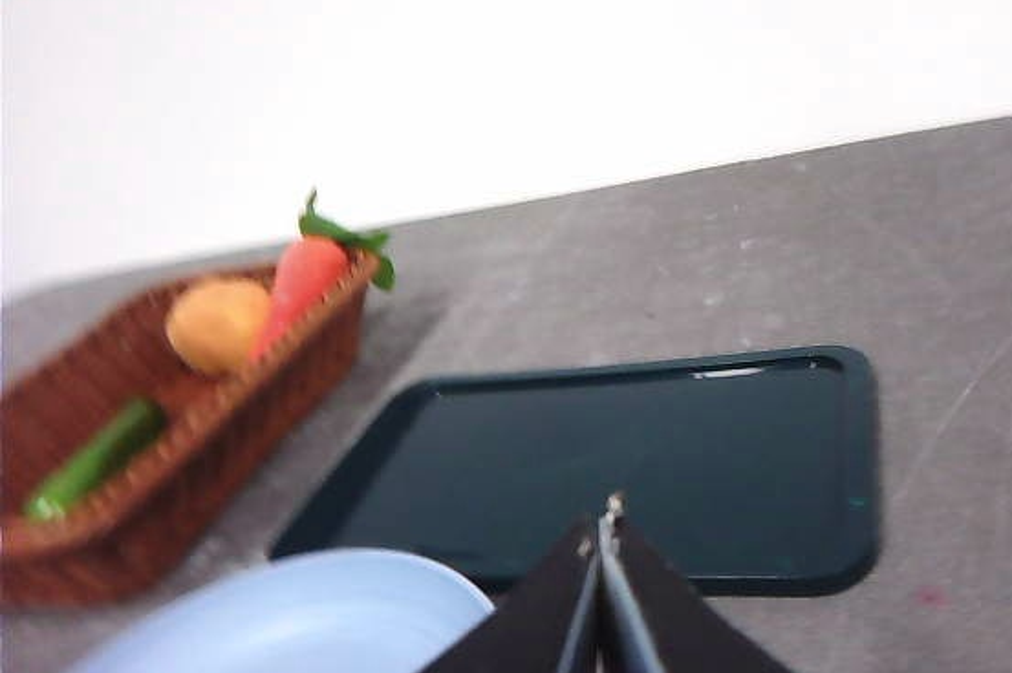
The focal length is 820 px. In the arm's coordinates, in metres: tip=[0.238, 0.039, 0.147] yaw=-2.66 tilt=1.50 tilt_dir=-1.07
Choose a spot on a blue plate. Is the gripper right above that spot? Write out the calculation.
Blue plate: at (167, 664)
Spot straight below the gripper: below the picture
Offset right in the picture ≈ -0.202 m
Offset up in the picture ≈ 0.147 m
Picture right, in the arm's axes = (cos(yaw), sin(yaw)) = (cos(-2.66), sin(-2.66)) = (-0.886, -0.463)
Picture up, in the arm's axes = (-sin(yaw), cos(yaw)) = (0.463, -0.886)
Move = offset right × picture right + offset up × picture up = -0.202 × (-0.886, -0.463) + 0.147 × (0.463, -0.886) = (0.247, -0.037) m
Goal = tip + move = (0.238, 0.039) + (0.247, -0.037) = (0.485, 0.002) m
Length of the move = √(0.247² + (-0.037)²) = 0.250 m
Lined up (within 0.02 m)? 0.250 ≥ 0.02, so no
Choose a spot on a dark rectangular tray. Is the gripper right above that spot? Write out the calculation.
Dark rectangular tray: at (641, 463)
Spot straight below the gripper: below the picture
Offset right in the picture ≈ -0.007 m
Offset up in the picture ≈ 0.225 m
Picture right, in the arm's axes = (cos(yaw), sin(yaw)) = (cos(-2.66), sin(-2.66)) = (-0.886, -0.463)
Picture up, in the arm's axes = (-sin(yaw), cos(yaw)) = (0.463, -0.886)
Move = offset right × picture right + offset up × picture up = -0.007 × (-0.886, -0.463) + 0.225 × (0.463, -0.886) = (0.110, -0.196) m
Goal = tip + move = (0.238, 0.039) + (0.110, -0.196) = (0.348, -0.157) m
Length of the move = √(0.110² + (-0.196)²) = 0.225 m
Lined up (within 0.02 m)? 0.225 ≥ 0.02, so no
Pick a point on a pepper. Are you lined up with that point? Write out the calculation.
Pepper: at (97, 463)
Spot straight below the gripper: below the picture
Offset right in the picture ≈ -0.285 m
Offset up in the picture ≈ 0.270 m
Picture right, in the arm's axes = (cos(yaw), sin(yaw)) = (cos(-2.66), sin(-2.66)) = (-0.886, -0.463)
Picture up, in the arm's axes = (-sin(yaw), cos(yaw)) = (0.463, -0.886)
Move = offset right × picture right + offset up × picture up = -0.285 × (-0.886, -0.463) + 0.270 × (0.463, -0.886) = (0.378, -0.107) m
Goal = tip + move = (0.238, 0.039) + (0.378, -0.107) = (0.616, -0.068) m
Length of the move = √(0.378² + (-0.107)²) = 0.393 m
Lined up (within 0.02 m)? 0.393 ≥ 0.02, so no
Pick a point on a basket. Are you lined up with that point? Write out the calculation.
Basket: at (204, 445)
Spot straight below the gripper: below the picture
Offset right in the picture ≈ -0.209 m
Offset up in the picture ≈ 0.241 m
Picture right, in the arm's axes = (cos(yaw), sin(yaw)) = (cos(-2.66), sin(-2.66)) = (-0.886, -0.463)
Picture up, in the arm's axes = (-sin(yaw), cos(yaw)) = (0.463, -0.886)
Move = offset right × picture right + offset up × picture up = -0.209 × (-0.886, -0.463) + 0.241 × (0.463, -0.886) = (0.297, -0.117) m
Goal = tip + move = (0.238, 0.039) + (0.297, -0.117) = (0.535, -0.078) m
Length of the move = √(0.297² + (-0.117)²) = 0.319 m
Lined up (within 0.02 m)? 0.319 ≥ 0.02, so no
